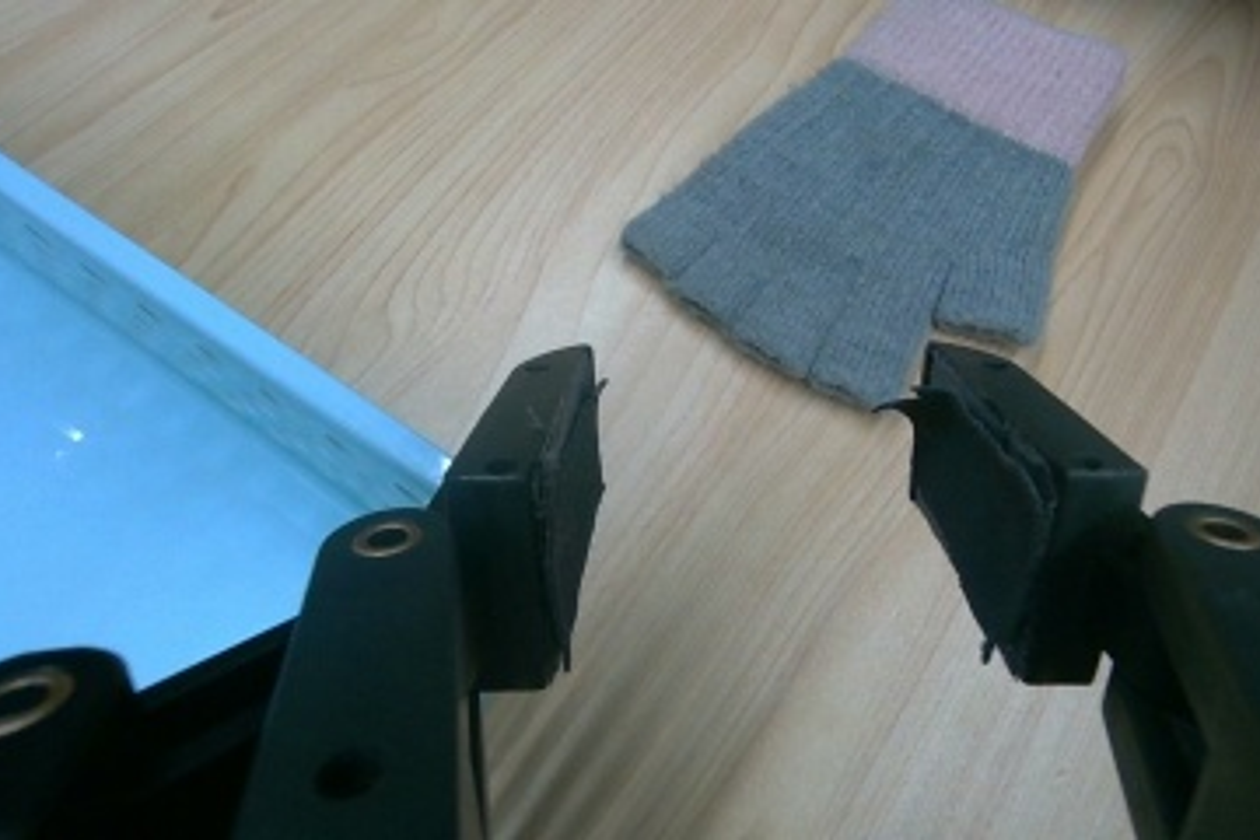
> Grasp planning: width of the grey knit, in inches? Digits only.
4.3
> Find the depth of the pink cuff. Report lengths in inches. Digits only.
9.6
